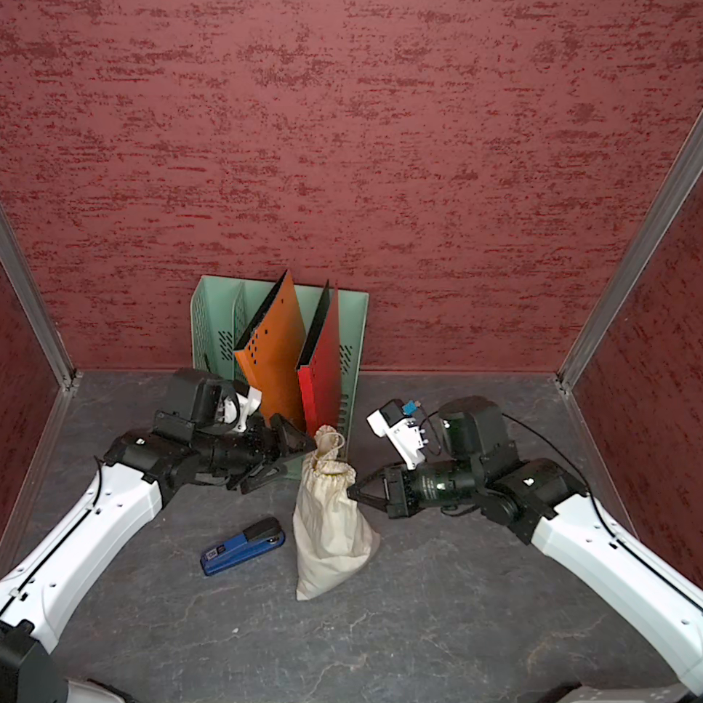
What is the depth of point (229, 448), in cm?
66.1
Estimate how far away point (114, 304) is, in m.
1.123
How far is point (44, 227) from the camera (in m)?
0.987
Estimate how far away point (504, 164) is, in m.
0.892
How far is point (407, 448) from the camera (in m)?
0.674
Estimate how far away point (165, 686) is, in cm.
81.1
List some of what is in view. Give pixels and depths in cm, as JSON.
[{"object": "blue black stapler", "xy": [265, 535], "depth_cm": 94.0}]
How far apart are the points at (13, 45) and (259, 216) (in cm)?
43.1
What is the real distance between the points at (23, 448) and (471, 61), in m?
1.058
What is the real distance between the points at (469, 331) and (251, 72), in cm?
68.3
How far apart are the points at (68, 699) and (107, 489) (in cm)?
19.0
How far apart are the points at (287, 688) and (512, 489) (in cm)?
49.1
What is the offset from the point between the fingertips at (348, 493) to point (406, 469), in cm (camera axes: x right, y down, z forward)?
6.5, -4.0, -7.3
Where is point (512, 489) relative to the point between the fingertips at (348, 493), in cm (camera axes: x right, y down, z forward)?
14.9, -2.9, -18.9
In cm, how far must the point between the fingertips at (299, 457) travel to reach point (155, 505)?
26.3
